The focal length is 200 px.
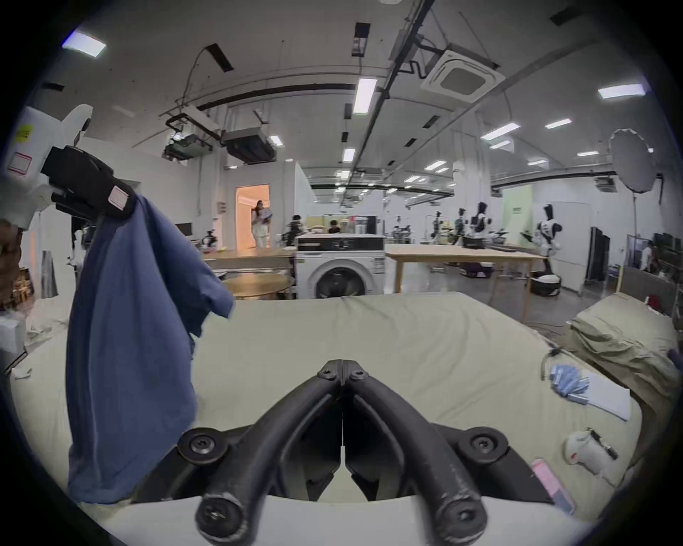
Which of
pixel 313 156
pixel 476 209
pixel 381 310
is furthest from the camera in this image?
pixel 313 156

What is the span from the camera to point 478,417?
25.1cm

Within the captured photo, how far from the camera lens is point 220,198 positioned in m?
5.287

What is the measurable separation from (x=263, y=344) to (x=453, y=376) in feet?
1.666

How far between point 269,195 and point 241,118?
3.372 metres

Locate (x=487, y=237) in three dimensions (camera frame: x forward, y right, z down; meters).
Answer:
(3.388, 2.974, -0.724)

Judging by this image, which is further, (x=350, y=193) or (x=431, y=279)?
(x=350, y=193)

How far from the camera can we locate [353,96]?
4.743m

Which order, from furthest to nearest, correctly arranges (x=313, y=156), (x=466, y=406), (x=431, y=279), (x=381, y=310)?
(x=313, y=156), (x=431, y=279), (x=381, y=310), (x=466, y=406)

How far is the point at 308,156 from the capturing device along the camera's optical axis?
751.9 centimetres

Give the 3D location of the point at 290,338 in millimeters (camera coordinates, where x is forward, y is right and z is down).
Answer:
(580, -155, 197)

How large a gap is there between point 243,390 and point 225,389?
0.134 feet

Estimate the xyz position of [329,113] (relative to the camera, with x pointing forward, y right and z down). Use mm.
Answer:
(5837, -413, -5756)

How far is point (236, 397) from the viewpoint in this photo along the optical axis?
324 millimetres

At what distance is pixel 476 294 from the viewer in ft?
8.690

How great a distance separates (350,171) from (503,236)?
6369 mm

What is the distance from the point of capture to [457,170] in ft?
17.961

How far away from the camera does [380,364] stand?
451 mm

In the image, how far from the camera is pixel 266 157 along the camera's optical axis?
5.241 metres

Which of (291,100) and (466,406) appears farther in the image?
(291,100)

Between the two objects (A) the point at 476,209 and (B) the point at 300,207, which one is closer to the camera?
(A) the point at 476,209

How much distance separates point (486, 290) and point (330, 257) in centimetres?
296.2

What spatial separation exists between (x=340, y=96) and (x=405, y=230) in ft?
17.179
